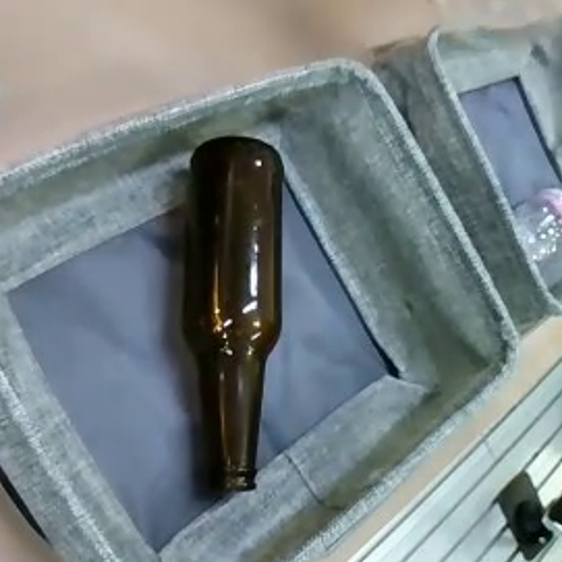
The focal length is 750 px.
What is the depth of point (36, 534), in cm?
34.9
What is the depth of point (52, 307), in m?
0.366
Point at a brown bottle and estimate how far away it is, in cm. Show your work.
Location: (233, 220)
Endpoints: (226, 490), (236, 138)
Apparent size = √((236 - 226)² + (490 - 138)²) = 352 px
Real size ≈ 19.6 cm
Depth = focal length × real size / apparent size = 750 × 19.6 / 352 = 41.8 cm
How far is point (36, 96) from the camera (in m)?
0.386
